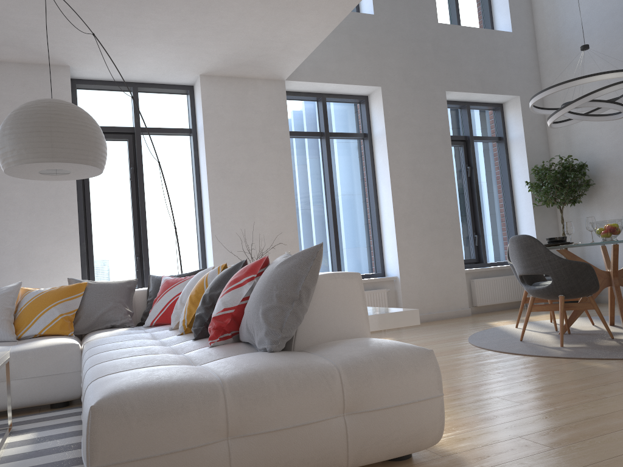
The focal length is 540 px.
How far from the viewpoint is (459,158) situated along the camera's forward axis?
779cm

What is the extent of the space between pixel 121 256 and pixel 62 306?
1.83m

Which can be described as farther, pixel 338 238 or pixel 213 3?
pixel 338 238

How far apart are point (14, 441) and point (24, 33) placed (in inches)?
139

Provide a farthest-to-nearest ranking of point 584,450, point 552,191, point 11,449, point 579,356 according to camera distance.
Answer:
point 552,191 > point 579,356 > point 11,449 > point 584,450

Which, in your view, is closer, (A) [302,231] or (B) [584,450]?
(B) [584,450]

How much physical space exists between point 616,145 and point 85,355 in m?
6.71

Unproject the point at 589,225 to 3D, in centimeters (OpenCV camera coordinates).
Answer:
(228, -6, 443)

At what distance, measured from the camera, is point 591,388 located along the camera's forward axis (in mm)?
2848

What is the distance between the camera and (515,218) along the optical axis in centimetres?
792

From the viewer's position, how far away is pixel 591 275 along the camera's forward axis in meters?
4.19

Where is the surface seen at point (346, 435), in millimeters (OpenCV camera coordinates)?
(120, 695, 1854)

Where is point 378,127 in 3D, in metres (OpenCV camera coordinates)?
(0.86, -1.36, 6.95)

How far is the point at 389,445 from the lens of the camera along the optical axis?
192 centimetres

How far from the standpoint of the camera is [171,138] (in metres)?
6.19

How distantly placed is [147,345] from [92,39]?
3.25 meters

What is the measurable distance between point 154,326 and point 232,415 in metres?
2.64

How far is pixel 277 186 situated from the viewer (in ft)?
20.1

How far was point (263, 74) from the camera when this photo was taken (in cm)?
607

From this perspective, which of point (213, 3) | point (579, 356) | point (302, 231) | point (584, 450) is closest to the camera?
point (584, 450)

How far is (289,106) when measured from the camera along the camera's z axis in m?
6.81

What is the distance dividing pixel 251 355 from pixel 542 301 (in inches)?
162
